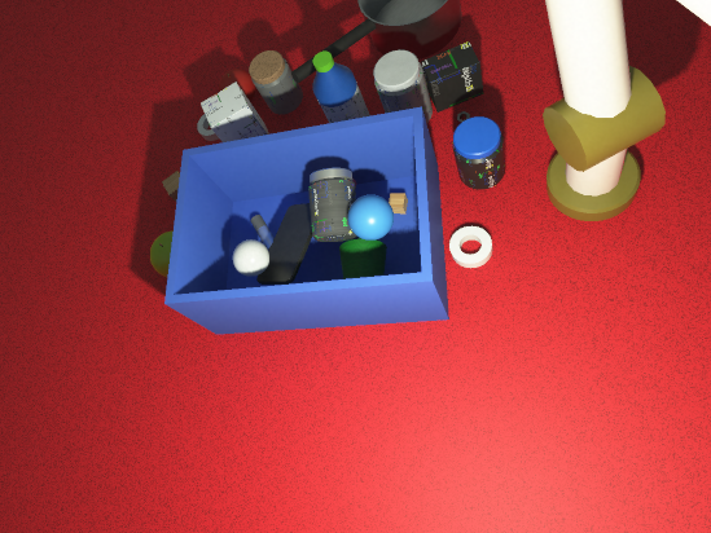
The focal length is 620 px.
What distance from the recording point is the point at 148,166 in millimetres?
1191

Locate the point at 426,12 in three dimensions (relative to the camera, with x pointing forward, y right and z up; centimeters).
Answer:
(114.3, 12.9, 46.9)

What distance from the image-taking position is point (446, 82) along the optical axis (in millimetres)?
998

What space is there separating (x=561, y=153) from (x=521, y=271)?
0.605 feet

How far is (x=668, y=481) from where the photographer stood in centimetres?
79.7

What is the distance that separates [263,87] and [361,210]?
1.182 ft

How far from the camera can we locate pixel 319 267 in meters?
1.01

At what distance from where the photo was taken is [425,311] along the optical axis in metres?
0.89

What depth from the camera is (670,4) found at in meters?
1.03

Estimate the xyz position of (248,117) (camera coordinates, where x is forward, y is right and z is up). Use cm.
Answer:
(103.5, -18.5, 25.7)

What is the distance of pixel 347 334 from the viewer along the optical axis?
0.96m

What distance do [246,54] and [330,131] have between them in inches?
17.50

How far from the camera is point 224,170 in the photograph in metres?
1.00

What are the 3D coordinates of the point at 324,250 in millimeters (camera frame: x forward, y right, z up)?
(1020, -53, 27)

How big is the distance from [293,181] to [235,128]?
0.14 metres

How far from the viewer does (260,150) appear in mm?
944
